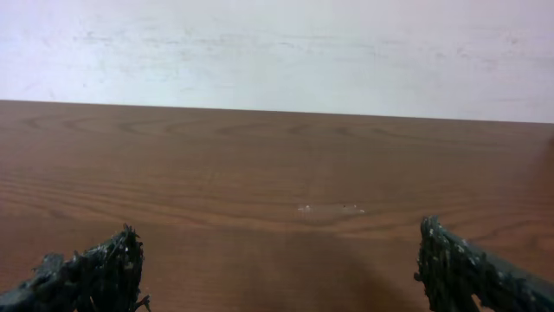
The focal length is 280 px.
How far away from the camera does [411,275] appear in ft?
0.90

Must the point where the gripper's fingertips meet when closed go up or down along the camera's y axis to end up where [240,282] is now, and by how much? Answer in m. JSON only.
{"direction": "down", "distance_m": 0.087}

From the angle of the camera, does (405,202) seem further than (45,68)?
No

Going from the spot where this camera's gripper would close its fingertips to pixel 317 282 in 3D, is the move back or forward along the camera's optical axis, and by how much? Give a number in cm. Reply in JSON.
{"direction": "forward", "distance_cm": 17.3}

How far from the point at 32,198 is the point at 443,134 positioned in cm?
66.9

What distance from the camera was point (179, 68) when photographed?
23.06 inches

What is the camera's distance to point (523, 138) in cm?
52.6

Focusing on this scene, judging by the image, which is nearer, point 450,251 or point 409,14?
point 450,251

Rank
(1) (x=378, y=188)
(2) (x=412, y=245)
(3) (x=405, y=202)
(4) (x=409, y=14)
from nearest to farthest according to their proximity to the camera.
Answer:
(2) (x=412, y=245)
(3) (x=405, y=202)
(1) (x=378, y=188)
(4) (x=409, y=14)

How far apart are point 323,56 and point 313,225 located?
36.0cm

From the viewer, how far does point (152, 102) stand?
2.067 ft

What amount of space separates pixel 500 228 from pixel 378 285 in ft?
0.61

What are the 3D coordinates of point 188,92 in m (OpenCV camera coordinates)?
(-0.188, -0.135, 0.611)

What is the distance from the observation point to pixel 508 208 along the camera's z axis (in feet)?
1.18

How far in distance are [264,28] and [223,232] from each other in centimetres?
39.5

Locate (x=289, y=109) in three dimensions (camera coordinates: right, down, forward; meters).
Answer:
(0.033, -0.098, 0.617)

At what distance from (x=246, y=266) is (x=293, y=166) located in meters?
0.19

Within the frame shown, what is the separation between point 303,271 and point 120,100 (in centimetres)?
56.9

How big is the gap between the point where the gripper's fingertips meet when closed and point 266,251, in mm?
215

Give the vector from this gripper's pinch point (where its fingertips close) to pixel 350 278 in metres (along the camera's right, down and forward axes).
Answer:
(0.074, 0.086, 0.177)

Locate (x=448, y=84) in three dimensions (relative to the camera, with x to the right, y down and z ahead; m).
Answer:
(0.354, -0.142, 0.566)

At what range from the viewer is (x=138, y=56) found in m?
0.58

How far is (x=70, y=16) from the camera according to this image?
0.55 metres

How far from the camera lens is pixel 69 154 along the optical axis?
1.497 feet

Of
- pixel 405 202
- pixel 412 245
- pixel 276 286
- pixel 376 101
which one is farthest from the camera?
pixel 376 101

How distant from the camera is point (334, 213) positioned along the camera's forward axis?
1.143 ft

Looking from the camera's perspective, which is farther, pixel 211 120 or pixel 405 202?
pixel 211 120
